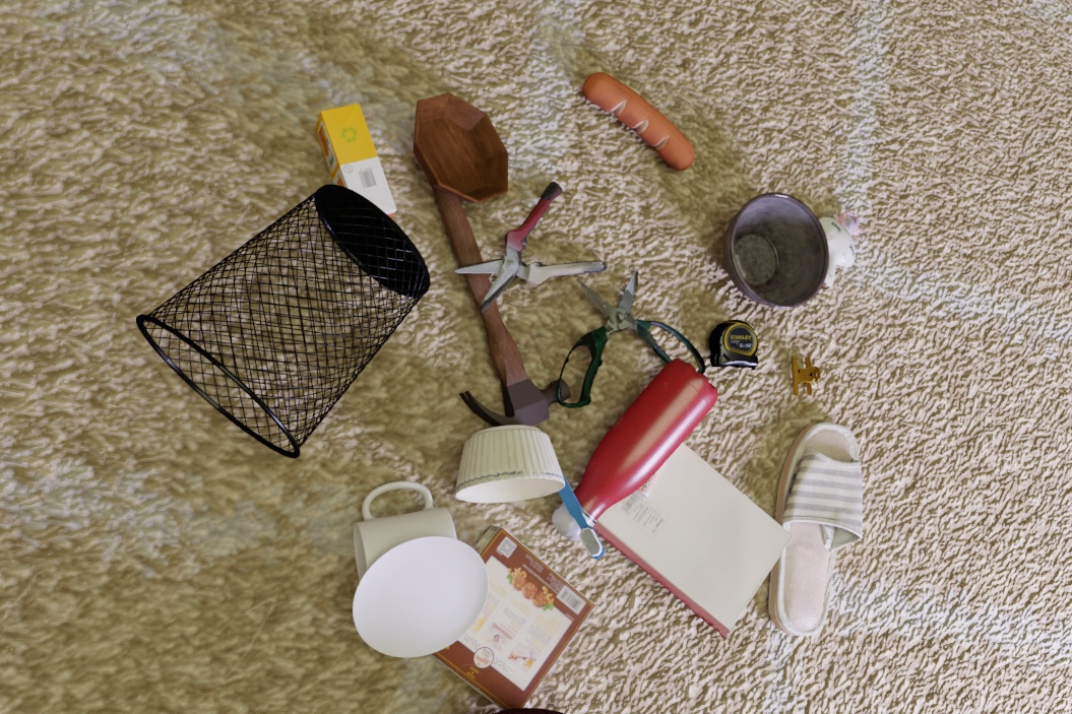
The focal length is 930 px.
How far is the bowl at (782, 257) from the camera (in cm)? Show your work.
Opposite edges: (776, 193), (776, 306)
Real size parallel to the image plane ≈ 14.3 cm
Apparent size = 306 − 193 = 113 px
Distance = focal length × real size ÷ apparent size = 930 × 14.3 ÷ 113 = 117.7 cm
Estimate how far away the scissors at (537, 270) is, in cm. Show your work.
Opposite edges: (456, 273), (605, 265)
Real size parallel to the image plane ≈ 17.0 cm
Apparent size = √((605 − 456)² + (273 − 265)²) = 149 px
Distance = focal length × real size ÷ apparent size = 930 × 17.0 ÷ 149 = 106.1 cm
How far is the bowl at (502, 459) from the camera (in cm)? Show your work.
Opposite edges: (457, 475), (563, 475)
Real size parallel to the image plane ≈ 11.3 cm
Apparent size = 563 − 457 = 106 px
Distance = focal length × real size ÷ apparent size = 930 × 11.3 ÷ 106 = 99.1 cm
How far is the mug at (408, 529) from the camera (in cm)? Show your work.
Opposite edges: (355, 557), (452, 516)
Real size parallel to the image plane ≈ 10.8 cm
Apparent size = √((452 − 355)² + (557 − 516)²) = 105 px
Distance = focal length × real size ÷ apparent size = 930 × 10.8 ÷ 105 = 95.7 cm
